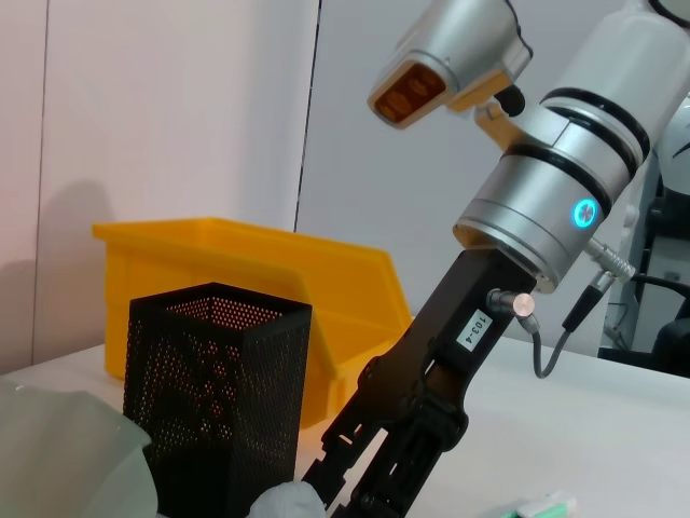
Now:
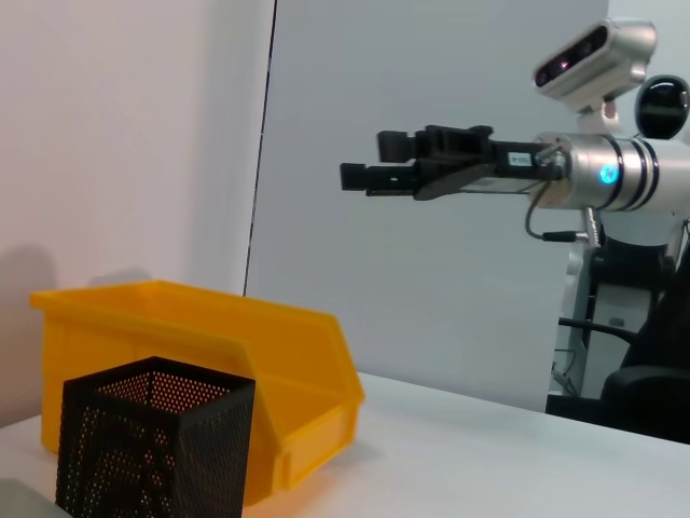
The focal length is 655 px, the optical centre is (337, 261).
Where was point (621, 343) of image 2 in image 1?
[676, 297]
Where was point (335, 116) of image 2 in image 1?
[387, 53]
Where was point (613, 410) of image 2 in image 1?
[665, 362]
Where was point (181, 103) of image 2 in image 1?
[233, 40]
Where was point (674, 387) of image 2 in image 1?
out of view
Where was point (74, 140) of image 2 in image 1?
[130, 76]
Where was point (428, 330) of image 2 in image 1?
hidden
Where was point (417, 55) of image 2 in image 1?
out of view
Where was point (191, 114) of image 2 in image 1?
[242, 53]
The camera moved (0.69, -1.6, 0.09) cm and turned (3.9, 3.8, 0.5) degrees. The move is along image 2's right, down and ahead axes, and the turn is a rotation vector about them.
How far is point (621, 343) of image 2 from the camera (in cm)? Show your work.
Same point in image 1: (676, 297)
Lens distortion: small
Without the rotation = (676, 297) rotated by (-3.9, -3.8, -0.5) degrees = (625, 337)
Disparity in y = 337 - 343 = -6 px, too small to triangulate
Depth ~ 222.9 cm
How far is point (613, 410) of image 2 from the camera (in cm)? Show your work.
Same point in image 1: (665, 362)
Lens distortion: small
Without the rotation = (665, 362) rotated by (-3.9, -3.8, -0.5) degrees = (617, 402)
Disparity in y = 402 - 410 = -8 px, too small to triangulate
Depth ~ 123.2 cm
